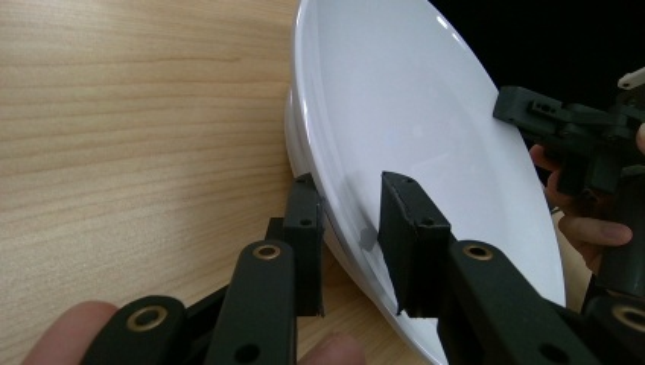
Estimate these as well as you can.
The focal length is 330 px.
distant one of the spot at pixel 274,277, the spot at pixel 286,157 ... the spot at pixel 286,157
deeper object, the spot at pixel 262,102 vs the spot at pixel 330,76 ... the spot at pixel 262,102
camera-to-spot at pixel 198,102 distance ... 15.7 cm
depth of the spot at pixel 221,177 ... 14.5 cm
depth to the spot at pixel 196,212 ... 13.1 cm
